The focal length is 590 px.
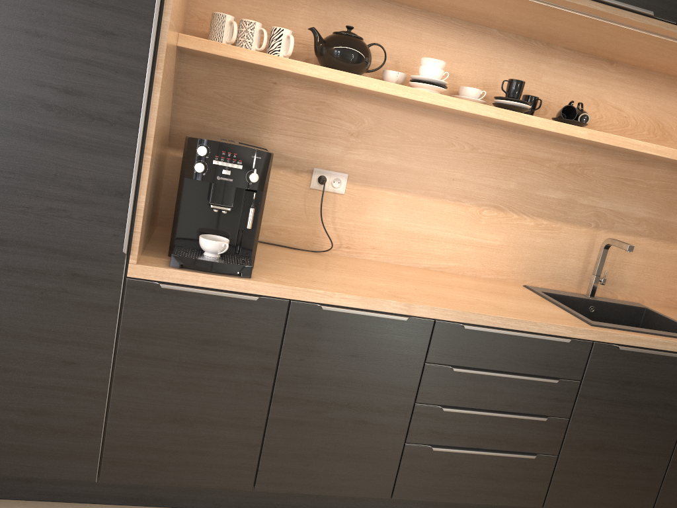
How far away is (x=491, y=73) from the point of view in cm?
242

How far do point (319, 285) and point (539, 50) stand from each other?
1399mm

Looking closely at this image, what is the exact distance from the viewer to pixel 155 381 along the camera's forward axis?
1838 millimetres

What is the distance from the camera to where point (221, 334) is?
6.05 ft

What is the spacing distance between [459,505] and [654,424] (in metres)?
0.81

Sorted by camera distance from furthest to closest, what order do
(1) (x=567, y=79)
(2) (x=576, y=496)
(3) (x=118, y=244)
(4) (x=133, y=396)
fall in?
(1) (x=567, y=79)
(2) (x=576, y=496)
(4) (x=133, y=396)
(3) (x=118, y=244)

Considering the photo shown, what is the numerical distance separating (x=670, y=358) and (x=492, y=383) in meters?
0.72

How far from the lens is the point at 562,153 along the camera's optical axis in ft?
8.42

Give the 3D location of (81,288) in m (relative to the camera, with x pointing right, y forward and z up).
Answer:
(-0.76, 1.73, -0.10)

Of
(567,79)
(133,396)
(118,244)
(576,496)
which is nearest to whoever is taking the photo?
(118,244)

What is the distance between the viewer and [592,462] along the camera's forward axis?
2.25 m

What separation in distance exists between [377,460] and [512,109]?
1.40 meters

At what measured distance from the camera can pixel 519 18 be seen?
2138mm

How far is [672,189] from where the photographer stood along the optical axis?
272 centimetres

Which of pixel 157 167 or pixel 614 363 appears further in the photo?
pixel 614 363

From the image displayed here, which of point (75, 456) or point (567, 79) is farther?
point (567, 79)

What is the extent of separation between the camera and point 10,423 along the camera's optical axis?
1.78 m

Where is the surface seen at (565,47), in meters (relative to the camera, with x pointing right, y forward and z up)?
(0.95, 2.44, 0.86)

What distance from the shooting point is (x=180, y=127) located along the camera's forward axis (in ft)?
7.33

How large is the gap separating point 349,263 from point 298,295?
53cm

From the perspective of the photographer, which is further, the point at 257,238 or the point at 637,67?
the point at 637,67

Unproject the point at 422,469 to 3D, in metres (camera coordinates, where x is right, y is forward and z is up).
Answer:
(0.30, 2.11, -0.78)

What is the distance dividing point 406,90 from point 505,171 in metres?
0.68
